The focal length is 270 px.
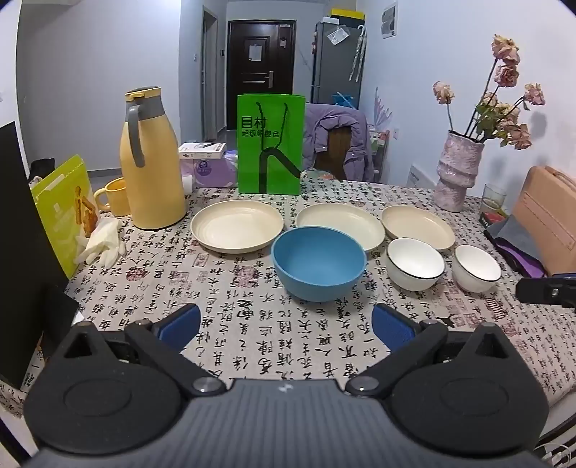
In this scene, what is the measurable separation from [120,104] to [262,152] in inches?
110.40

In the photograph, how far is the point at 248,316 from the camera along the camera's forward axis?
400 mm

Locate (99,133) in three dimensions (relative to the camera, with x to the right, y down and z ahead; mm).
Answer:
(-2277, -1294, 2508)

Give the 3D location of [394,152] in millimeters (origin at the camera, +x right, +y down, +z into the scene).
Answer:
(882, -714, 2003)

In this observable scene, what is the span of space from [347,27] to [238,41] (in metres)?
2.44

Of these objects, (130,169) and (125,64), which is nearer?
(130,169)

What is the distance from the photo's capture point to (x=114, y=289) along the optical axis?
414 millimetres

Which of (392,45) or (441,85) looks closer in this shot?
(441,85)

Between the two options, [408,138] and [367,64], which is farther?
[367,64]

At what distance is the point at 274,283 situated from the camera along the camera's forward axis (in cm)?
46.6

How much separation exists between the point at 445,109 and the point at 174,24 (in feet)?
8.66

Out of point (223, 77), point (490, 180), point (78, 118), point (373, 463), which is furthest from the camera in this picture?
point (223, 77)

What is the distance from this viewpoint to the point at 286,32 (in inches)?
148.68

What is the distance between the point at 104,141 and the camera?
2.58 metres

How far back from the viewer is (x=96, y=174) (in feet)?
9.20

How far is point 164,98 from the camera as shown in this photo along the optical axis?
7.874 ft

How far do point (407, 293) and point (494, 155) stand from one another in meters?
0.91

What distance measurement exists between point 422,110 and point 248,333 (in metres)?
1.79

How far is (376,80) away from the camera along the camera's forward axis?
2.30 metres

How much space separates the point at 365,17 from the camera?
90.77 inches

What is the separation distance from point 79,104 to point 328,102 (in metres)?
3.14

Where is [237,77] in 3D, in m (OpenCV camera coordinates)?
(-0.909, -2.979, 4.265)

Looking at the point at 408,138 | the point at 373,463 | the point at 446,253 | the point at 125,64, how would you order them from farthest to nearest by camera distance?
1. the point at 125,64
2. the point at 408,138
3. the point at 446,253
4. the point at 373,463
